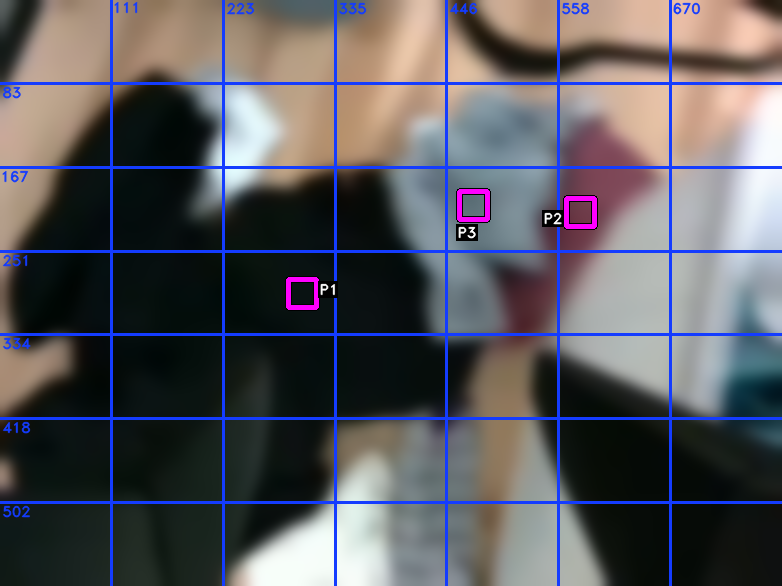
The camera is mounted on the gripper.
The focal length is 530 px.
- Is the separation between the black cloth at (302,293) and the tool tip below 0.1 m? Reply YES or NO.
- NO
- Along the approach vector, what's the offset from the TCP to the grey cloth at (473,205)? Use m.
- 0.250 m
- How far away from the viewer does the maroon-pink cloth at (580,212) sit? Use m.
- 0.323 m
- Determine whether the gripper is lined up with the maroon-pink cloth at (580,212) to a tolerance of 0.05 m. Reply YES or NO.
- NO
